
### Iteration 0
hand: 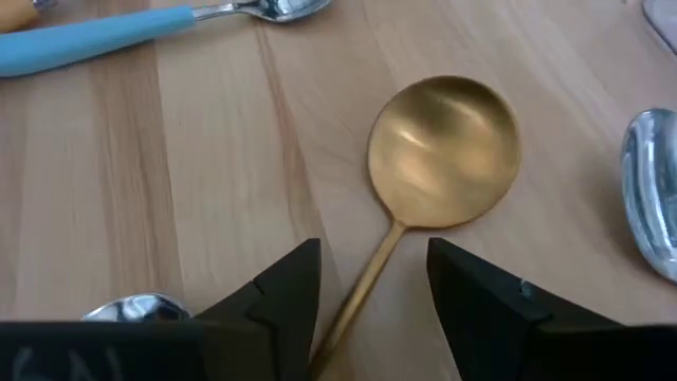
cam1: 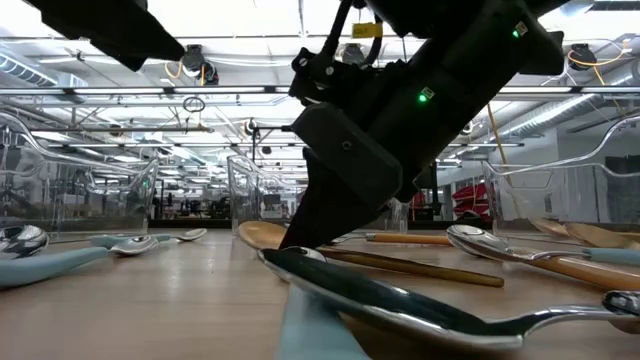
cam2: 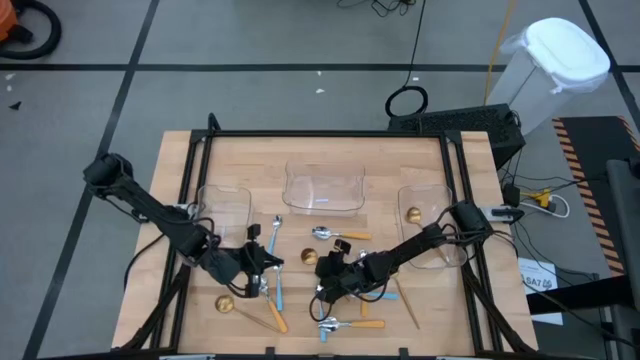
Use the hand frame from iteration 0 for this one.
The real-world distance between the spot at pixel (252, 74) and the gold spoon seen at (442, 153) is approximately 82 mm.

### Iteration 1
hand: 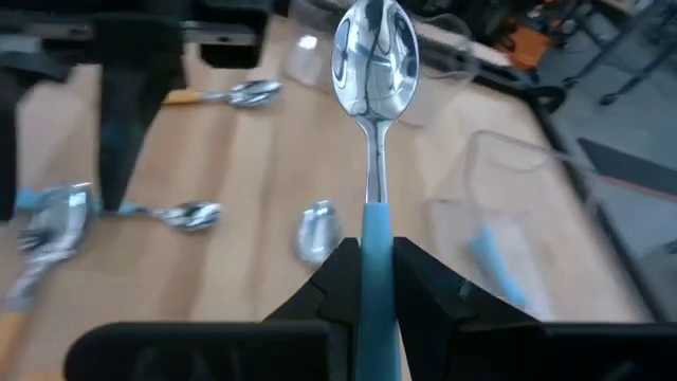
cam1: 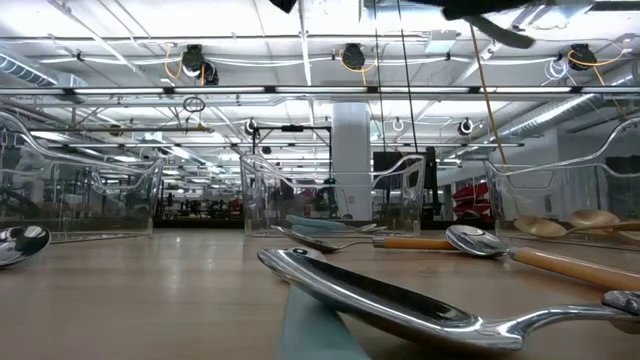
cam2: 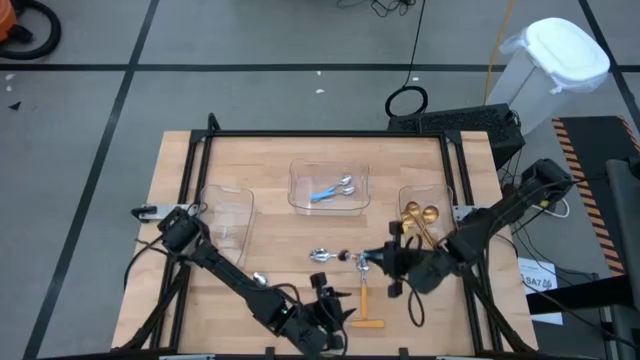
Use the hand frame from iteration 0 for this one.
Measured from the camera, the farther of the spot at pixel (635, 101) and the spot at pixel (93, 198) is the spot at pixel (635, 101).
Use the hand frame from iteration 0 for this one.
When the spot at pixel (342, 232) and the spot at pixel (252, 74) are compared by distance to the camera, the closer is the spot at pixel (342, 232).
